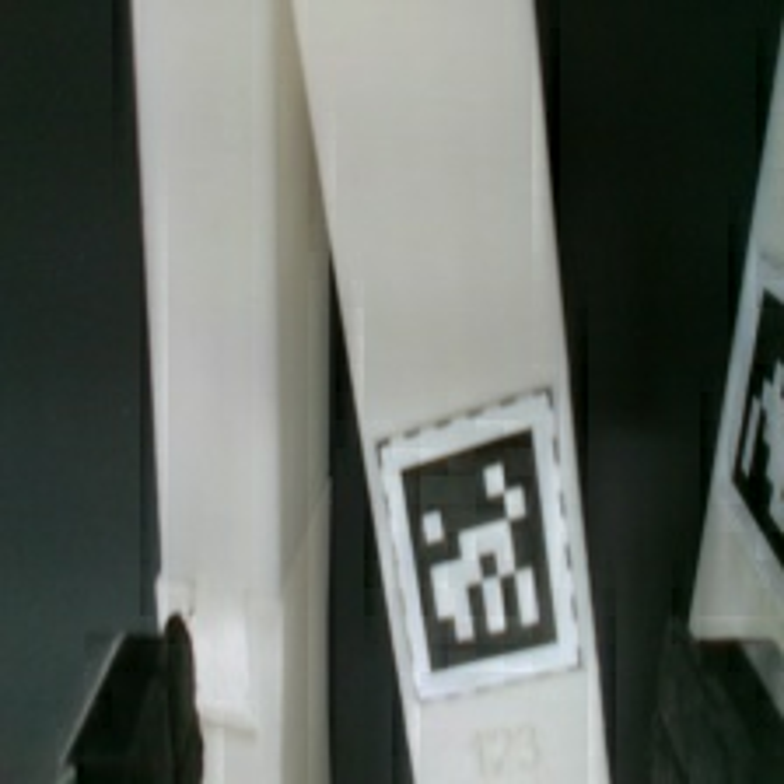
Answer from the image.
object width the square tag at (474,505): 1in
